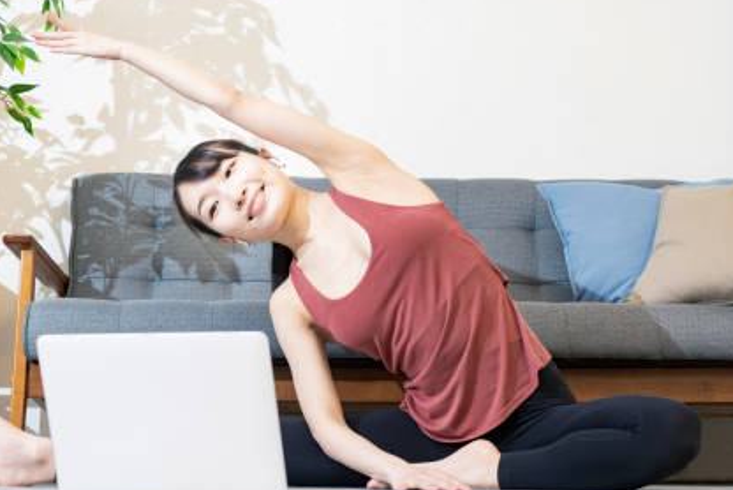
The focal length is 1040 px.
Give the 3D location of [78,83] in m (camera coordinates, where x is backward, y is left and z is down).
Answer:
(-3.26, 0.90, -0.50)

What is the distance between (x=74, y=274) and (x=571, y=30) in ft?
5.69

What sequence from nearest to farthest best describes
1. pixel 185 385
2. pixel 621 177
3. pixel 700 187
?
pixel 185 385, pixel 700 187, pixel 621 177

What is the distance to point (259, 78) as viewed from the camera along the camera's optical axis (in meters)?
3.29

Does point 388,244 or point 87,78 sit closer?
point 388,244

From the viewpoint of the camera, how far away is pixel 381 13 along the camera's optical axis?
132 inches

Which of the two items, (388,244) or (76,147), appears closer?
(388,244)

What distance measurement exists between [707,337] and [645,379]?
0.57 feet

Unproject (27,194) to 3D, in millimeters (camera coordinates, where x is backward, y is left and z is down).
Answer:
(-3234, 1040, -155)

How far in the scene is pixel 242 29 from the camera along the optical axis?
3309 millimetres

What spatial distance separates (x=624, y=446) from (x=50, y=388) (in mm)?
877

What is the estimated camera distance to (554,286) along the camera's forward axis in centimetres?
297

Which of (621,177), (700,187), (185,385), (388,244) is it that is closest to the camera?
(185,385)

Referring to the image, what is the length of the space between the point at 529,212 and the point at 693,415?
4.60 feet

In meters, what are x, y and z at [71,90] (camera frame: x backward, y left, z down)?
(-3.26, 0.92, -0.48)

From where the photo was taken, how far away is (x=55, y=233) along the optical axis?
323 centimetres

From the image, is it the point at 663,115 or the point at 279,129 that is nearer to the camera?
the point at 279,129

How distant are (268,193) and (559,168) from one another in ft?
5.61

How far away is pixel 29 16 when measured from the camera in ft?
10.7

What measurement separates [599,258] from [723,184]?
0.41m

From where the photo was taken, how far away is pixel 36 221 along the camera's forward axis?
323cm

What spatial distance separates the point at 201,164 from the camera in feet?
5.89

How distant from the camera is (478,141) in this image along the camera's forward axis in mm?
3317
